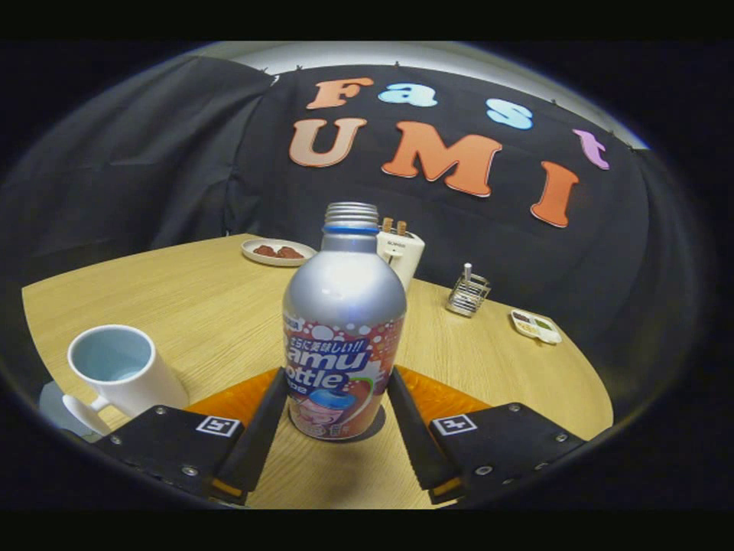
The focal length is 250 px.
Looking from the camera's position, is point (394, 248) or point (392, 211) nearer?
point (394, 248)

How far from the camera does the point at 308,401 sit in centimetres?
12.0

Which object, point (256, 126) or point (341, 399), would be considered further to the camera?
point (256, 126)

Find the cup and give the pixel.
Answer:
[114, 368]

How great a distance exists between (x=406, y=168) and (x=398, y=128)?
18.1 cm

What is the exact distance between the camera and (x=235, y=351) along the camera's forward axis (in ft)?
0.81

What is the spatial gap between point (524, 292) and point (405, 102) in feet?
2.69

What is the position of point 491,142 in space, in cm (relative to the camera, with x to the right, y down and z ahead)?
(41.5, -47.5, 58.9)

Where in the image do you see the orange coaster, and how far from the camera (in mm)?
(447, 397), 105 mm

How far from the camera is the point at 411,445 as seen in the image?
0.08 meters

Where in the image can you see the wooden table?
(194, 298)

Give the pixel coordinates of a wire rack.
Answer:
(468,293)

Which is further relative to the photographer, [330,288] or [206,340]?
[206,340]

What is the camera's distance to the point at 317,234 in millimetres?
873

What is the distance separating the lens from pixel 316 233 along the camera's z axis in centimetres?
87.4

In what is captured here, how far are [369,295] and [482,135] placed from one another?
31.85 inches

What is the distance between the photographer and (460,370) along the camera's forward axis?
0.32m

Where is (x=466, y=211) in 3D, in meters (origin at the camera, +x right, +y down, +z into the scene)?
(0.307, -0.219, 0.679)

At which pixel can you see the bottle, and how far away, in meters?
(342, 337), 0.107 meters

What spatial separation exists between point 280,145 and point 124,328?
1.01 metres

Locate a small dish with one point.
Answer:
[536,326]

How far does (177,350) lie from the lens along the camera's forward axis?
0.21m

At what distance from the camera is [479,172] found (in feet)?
2.08
